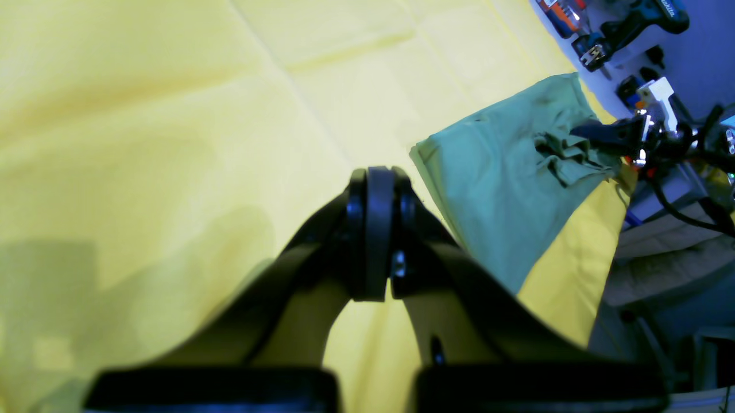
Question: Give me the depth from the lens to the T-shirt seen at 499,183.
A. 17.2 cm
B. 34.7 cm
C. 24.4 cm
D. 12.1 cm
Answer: B.

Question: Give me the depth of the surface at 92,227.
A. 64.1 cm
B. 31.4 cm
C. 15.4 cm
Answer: C.

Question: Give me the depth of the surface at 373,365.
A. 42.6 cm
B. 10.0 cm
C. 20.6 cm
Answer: C.

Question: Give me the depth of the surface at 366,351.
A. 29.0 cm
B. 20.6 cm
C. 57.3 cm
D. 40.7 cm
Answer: B.

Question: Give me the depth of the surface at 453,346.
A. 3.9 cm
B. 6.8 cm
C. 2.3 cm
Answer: B.

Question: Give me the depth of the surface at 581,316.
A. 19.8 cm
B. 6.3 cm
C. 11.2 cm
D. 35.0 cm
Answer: D.

